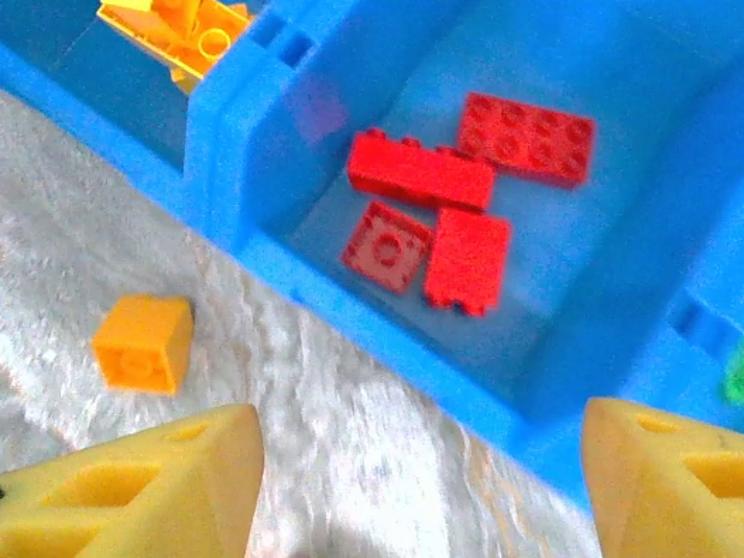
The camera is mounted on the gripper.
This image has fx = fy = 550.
Suppose the orange-yellow brick at (140, 345) gets nudged to the right in the picture; would it end up more centred? -> yes
Switching this landscape shot to portrait by rotating it 90 degrees to the left, is the orange-yellow brick at (140, 345) below or above the glossy hollow-bottomed red brick at (542, 144)? -> below
